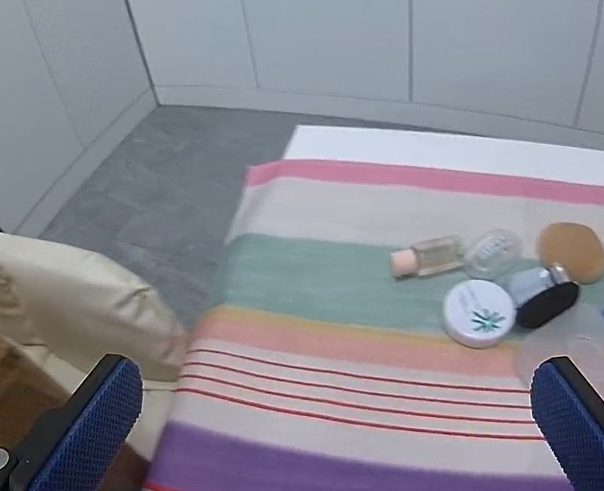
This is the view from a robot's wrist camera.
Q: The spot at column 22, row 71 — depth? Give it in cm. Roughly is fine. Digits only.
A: 101
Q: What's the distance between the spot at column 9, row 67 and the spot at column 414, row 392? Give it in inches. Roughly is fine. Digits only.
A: 47
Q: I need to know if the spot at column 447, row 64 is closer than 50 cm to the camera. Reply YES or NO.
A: NO
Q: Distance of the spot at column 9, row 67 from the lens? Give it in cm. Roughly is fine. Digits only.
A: 96
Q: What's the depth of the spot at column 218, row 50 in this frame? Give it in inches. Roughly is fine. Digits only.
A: 52
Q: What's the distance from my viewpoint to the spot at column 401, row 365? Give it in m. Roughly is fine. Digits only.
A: 0.33
